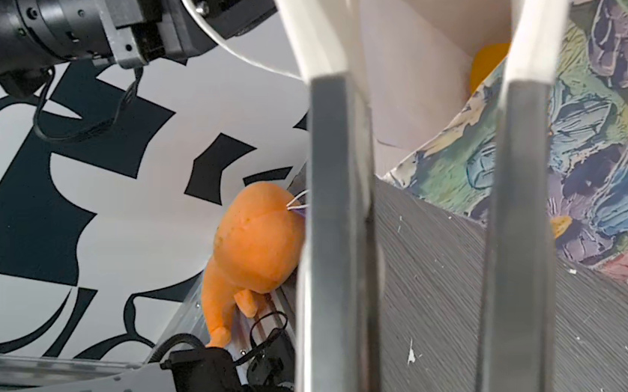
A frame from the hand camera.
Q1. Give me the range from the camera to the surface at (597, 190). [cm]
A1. 23.8

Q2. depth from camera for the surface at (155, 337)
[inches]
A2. 35.4

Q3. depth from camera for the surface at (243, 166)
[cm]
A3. 79.4

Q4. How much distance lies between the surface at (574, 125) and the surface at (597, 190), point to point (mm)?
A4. 50

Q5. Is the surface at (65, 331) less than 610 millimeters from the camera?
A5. no

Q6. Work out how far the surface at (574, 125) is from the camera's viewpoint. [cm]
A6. 20.7

